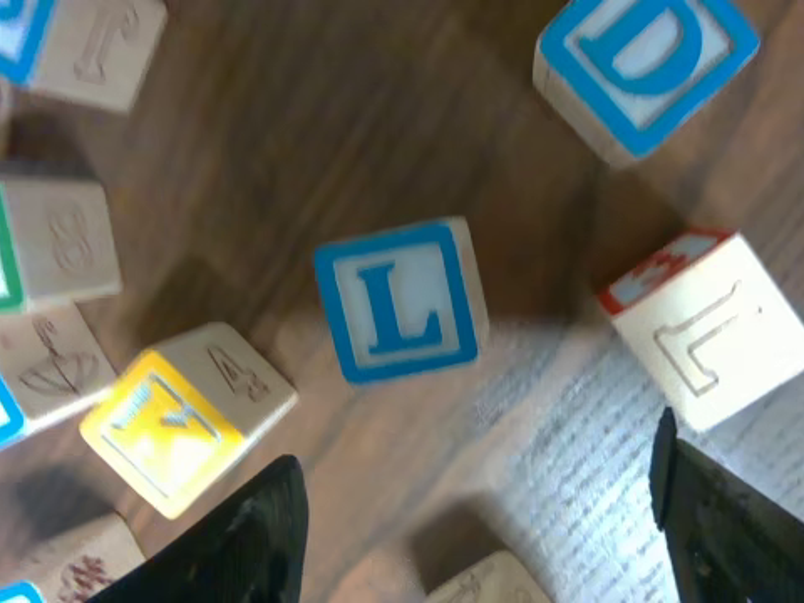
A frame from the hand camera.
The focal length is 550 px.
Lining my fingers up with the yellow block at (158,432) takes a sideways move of 7.1 cm left.
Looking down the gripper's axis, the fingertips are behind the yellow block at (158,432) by 2.6 cm.
